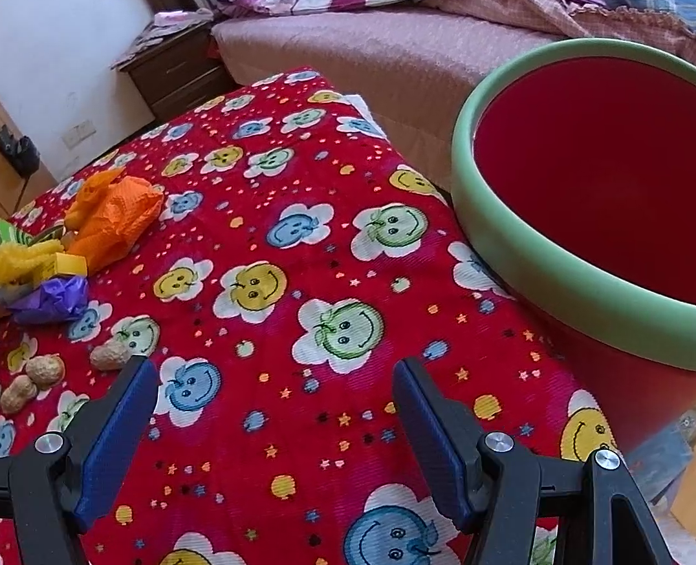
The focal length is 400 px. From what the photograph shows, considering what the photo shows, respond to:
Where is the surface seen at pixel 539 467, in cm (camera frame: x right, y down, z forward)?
(4.2, 3.9, 7.2)

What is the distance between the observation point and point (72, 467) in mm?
60

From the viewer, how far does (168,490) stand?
5.20 inches

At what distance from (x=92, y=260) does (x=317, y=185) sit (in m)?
0.165

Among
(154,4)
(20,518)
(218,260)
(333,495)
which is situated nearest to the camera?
(20,518)

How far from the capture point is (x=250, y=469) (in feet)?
0.434

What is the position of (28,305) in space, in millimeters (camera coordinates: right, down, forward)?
(-215, 20, 209)

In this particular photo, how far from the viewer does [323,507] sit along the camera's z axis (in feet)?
0.385

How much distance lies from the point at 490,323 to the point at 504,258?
2.6 cm

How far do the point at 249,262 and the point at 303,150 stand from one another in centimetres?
10.3

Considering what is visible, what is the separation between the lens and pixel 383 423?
13.2 cm

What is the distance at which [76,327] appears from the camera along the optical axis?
0.212 metres

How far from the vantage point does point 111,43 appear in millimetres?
1455

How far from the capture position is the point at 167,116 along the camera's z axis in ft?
5.082

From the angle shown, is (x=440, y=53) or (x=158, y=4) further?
(x=158, y=4)

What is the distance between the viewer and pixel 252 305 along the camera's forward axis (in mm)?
185

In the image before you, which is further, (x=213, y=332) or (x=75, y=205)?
(x=75, y=205)

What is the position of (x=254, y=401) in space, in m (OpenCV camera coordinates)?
(-0.036, 0.048, 0.152)

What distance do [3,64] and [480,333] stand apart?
87.43 inches

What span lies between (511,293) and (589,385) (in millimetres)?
50

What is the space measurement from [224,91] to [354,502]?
1.858 meters

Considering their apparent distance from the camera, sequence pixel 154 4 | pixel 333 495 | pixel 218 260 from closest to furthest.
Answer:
pixel 333 495 < pixel 218 260 < pixel 154 4

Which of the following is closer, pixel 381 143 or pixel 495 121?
pixel 495 121
